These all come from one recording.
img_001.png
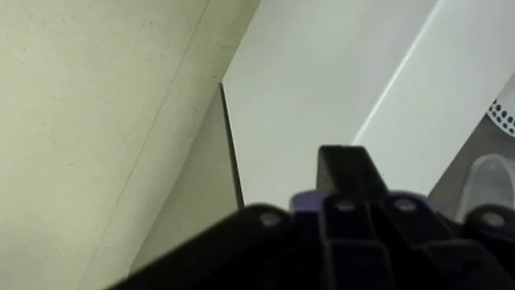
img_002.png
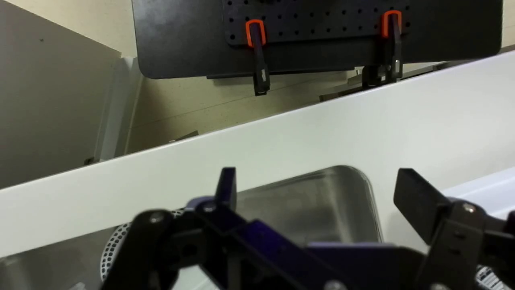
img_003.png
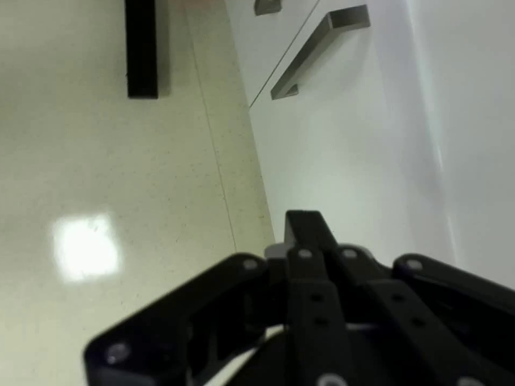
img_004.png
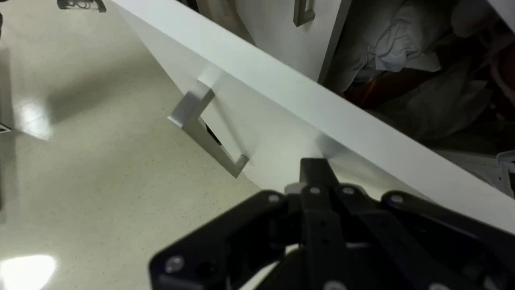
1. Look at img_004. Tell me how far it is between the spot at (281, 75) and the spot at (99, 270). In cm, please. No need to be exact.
101
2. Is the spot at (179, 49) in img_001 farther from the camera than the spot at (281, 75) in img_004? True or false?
True
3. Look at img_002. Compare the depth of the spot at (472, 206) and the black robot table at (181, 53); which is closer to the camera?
spot at (472, 206)
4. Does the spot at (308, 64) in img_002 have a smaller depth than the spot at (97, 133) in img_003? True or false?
True
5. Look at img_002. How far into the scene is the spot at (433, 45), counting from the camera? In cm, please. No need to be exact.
50
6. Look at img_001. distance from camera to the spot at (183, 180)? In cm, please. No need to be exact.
133
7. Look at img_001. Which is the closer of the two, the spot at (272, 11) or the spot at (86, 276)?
spot at (272, 11)
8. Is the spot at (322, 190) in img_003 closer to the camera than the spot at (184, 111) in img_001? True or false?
True
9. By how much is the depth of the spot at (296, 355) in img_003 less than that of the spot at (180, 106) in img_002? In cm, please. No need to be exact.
124
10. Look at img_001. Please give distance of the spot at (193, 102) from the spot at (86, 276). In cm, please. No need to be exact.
65
